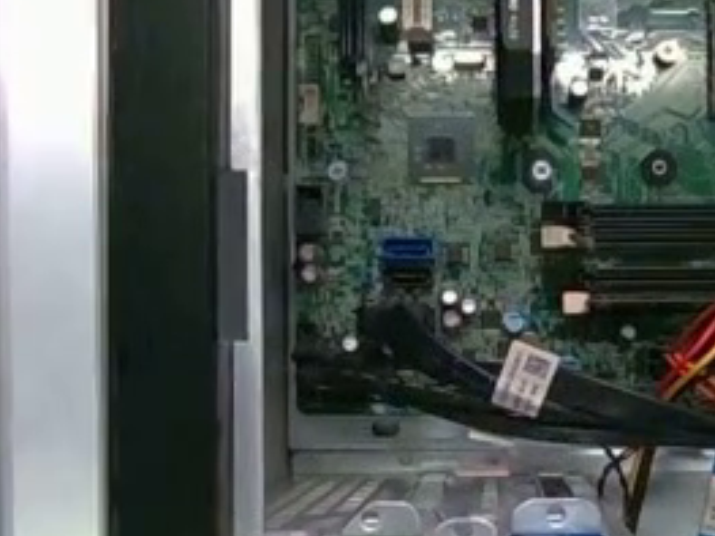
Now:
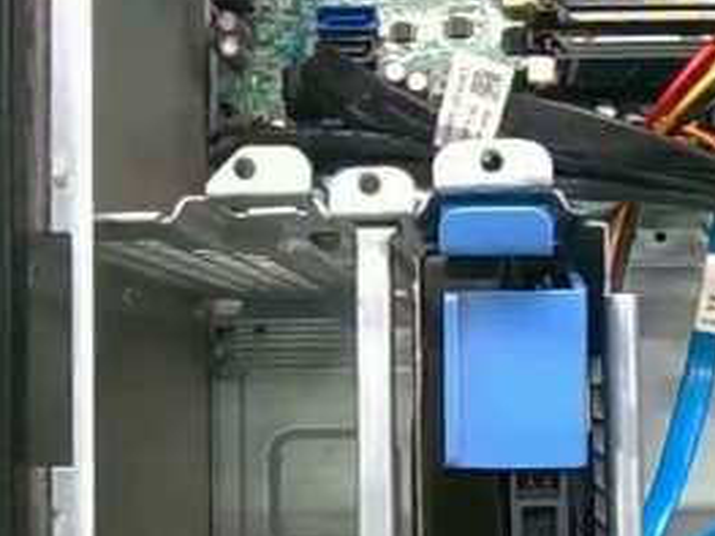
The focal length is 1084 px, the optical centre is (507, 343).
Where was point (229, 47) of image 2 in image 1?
[309, 274]
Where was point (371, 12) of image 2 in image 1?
[429, 243]
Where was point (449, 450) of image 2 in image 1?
out of view
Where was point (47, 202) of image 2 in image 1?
out of view
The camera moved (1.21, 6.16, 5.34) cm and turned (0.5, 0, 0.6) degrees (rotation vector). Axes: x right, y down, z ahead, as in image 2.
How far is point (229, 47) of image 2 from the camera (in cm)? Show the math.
Match in image 1: (309, 274)
Lens distortion: small
Without the rotation = (309, 274) rotated by (-0.5, 0, -0.6) degrees = (308, 286)
Shift in y = 286 - 47 = 239 px
Pixels from centre = 286 - 343 = -57 px
Depth = (focal length · move down - pixels from centre · move ahead) / shift = (1084 · 6.16 - (-57) · 5.34) / 239 = (6677.44 - (-304.38)) / 239 = 6981.82 / 239 = 29.2 cm
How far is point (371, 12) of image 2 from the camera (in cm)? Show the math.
Match in image 1: (429, 243)
Lens distortion: small
Without the rotation = (429, 243) rotated by (-0.5, 0, -0.6) degrees = (428, 253)
Shift in y = 253 - 12 = 241 px
Pixels from centre = 253 - 343 = -90 px
Depth = (focal length · move down - pixels from centre · move ahead) / shift = (1084 · 6.16 - (-90) · 5.34) / 241 = (6677.44 - (-480.6)) / 241 = 7158.04 / 241 = 29.7 cm
